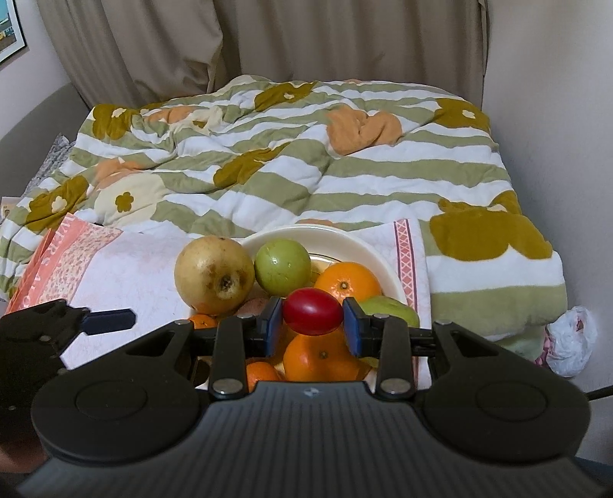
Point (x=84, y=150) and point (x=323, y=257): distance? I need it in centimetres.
They're about 119.4 centimetres apart.
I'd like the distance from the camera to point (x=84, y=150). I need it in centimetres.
Estimated at 88.9 centimetres.
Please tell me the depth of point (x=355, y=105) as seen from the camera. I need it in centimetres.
Point (x=355, y=105) sits about 86.5 centimetres away.
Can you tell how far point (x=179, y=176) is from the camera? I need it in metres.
Its depth is about 0.738 metres.
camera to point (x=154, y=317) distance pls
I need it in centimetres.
It's roughly 28.4 centimetres from the lens.
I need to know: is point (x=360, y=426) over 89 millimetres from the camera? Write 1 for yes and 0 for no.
0
